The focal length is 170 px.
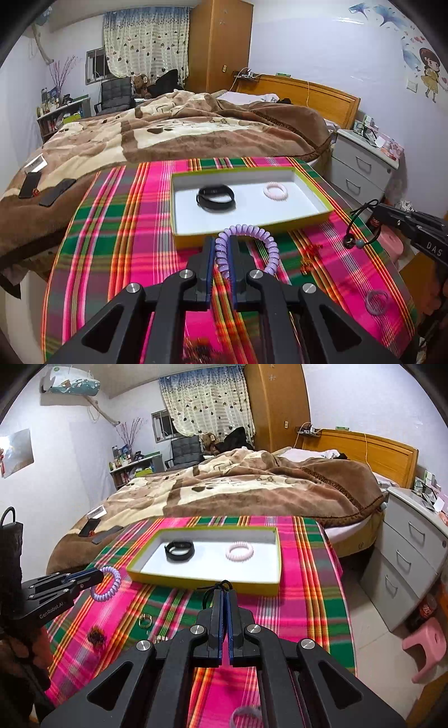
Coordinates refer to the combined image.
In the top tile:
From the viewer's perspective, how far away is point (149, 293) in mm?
64

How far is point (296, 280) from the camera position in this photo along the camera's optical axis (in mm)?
198

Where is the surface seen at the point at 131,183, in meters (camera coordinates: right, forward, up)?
(-0.198, 0.340, 0.027)

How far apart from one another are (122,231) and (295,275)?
0.883ft

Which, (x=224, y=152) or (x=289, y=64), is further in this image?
(x=289, y=64)

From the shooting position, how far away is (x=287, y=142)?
76.4 centimetres

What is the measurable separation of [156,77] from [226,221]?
264.8cm

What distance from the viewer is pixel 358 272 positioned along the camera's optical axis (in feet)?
0.647

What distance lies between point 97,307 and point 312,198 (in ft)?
1.370

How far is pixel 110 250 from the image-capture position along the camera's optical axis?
207mm

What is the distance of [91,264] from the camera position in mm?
182

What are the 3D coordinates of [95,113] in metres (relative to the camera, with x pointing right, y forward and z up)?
(-1.689, 1.635, 1.094)

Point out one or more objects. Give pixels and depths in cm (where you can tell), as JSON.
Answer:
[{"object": "plaid cloth", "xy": [118, 238], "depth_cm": 22.7}, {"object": "lilac ring", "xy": [377, 302]}, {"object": "tray", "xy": [253, 221]}, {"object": "purple coil band", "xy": [252, 243]}, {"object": "black cord", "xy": [361, 230]}]

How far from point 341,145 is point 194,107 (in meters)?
1.011

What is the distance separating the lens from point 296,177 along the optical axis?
0.380m

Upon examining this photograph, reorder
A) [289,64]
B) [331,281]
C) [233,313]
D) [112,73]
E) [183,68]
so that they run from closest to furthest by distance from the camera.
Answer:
[233,313], [331,281], [289,64], [112,73], [183,68]

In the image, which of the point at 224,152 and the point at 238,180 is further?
the point at 224,152

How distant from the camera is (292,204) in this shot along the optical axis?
32.3cm
